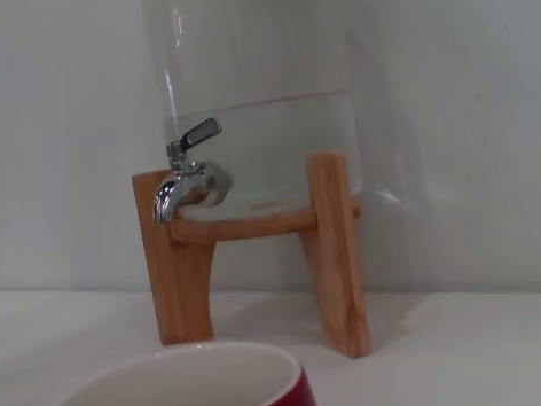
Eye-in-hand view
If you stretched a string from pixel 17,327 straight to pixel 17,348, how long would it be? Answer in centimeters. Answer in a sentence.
A string stretched from pixel 17,327 to pixel 17,348 would measure 8.4 cm.
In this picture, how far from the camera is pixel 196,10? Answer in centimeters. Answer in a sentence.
Looking through the camera, pixel 196,10 is about 48.7 cm away.
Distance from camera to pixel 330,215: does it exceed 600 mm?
No.
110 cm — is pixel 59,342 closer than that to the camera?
Yes.
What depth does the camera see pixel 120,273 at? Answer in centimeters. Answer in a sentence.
The z-distance from the camera to pixel 120,273 is 80.5 cm.
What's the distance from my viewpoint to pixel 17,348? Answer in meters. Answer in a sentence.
The distance between the lens and pixel 17,348 is 0.644 m.
